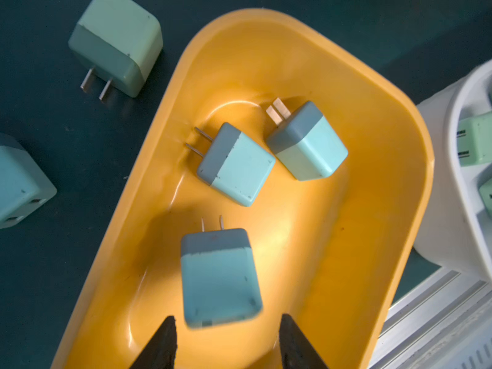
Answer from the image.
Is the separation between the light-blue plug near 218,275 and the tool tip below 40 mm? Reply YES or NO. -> YES
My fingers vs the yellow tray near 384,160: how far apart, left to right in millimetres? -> 110 right
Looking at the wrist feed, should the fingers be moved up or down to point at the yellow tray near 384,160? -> up
